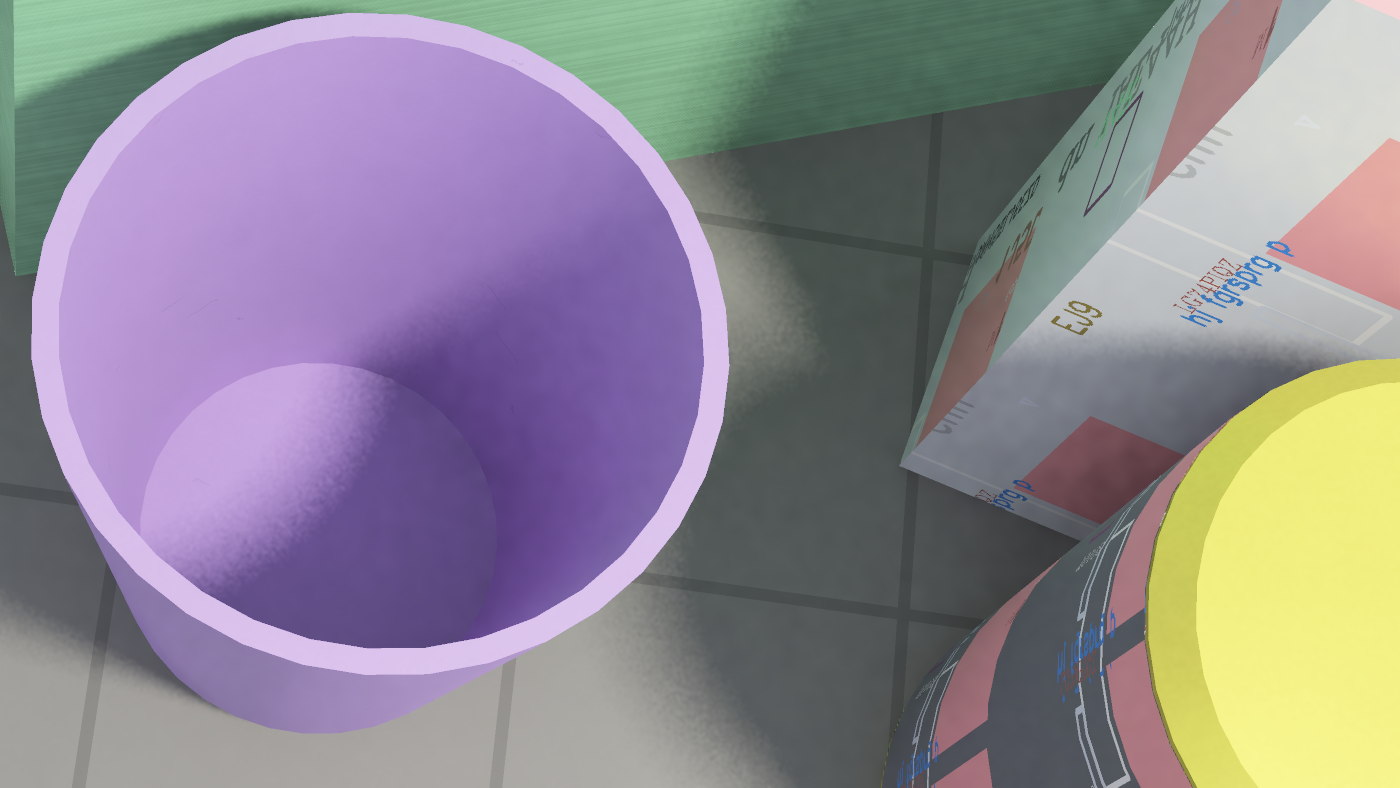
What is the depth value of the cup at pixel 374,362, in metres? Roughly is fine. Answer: Depth: 0.45 m.
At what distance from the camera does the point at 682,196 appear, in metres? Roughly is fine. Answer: It's about 0.37 m away.
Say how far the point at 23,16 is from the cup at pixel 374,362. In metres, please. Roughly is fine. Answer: About 0.10 m, straight-line.
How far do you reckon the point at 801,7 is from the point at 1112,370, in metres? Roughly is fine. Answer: They're about 0.07 m apart.
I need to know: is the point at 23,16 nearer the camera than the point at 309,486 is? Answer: yes
